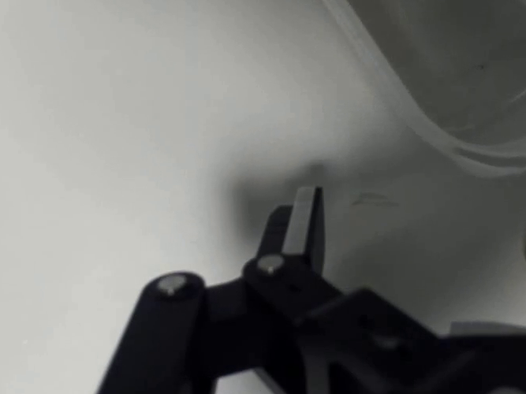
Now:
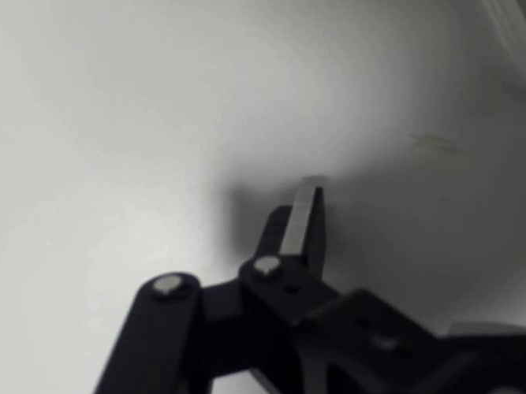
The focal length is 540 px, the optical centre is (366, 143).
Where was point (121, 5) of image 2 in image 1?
[69, 116]
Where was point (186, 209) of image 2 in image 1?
hidden
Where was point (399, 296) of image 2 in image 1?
hidden
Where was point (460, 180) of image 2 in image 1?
[398, 231]
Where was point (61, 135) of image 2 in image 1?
[27, 240]
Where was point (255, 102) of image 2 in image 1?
[201, 185]
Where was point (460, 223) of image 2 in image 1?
[404, 270]
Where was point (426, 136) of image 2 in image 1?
[361, 195]
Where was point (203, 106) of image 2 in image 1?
[154, 196]
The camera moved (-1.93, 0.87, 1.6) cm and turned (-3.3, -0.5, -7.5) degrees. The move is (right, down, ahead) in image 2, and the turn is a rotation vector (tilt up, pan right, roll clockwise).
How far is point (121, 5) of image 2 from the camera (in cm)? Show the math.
Match in image 1: (69, 116)
Lens distortion: small
Corrected for the turn = (69, 116) rotated by (3.3, 0.5, 7.5) degrees = (81, 47)
Shift in y = 47 − 5 = 42 px
Pixels from centre = 47 − 143 = -96 px
Depth = (focal length × move down − pixels from centre × move ahead) ÷ shift = (540 × 0.87 − (-96) × 1.6) ÷ 42 = (469.8 − (-153.6)) ÷ 42 = 623.4 ÷ 42 = 14.8 cm
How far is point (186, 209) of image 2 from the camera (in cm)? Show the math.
Match in image 1: hidden, so can't triangulate
Depth ≈ 15.4 cm
